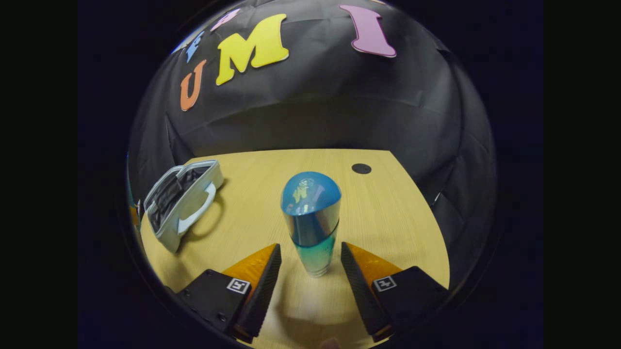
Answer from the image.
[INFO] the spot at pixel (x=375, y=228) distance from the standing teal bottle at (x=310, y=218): 21.9 centimetres
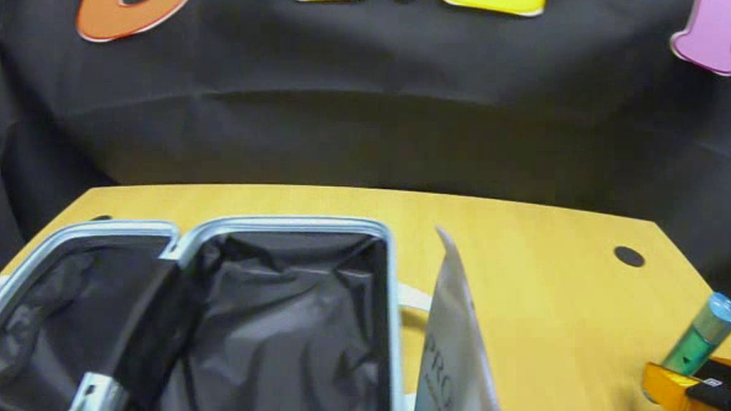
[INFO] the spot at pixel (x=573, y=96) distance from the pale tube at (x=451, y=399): 54.6 centimetres
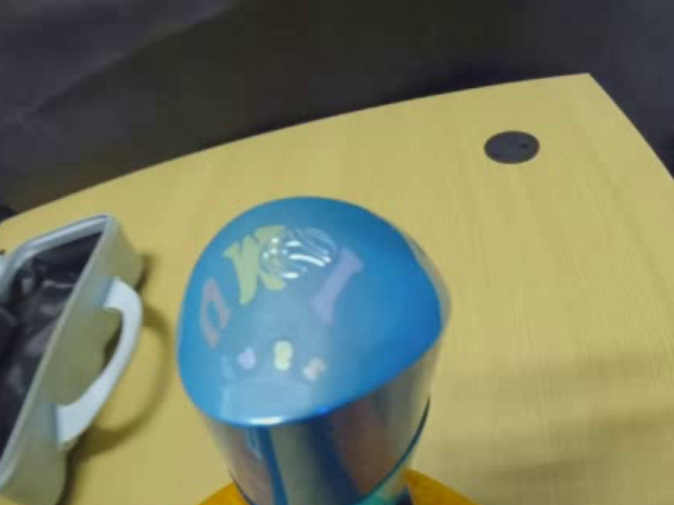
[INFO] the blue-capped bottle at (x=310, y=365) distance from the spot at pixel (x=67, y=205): 83.8 centimetres
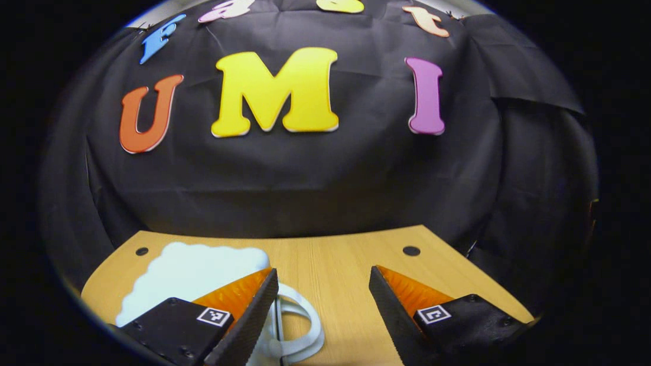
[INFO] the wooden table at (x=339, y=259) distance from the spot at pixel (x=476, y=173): 58.3 centimetres
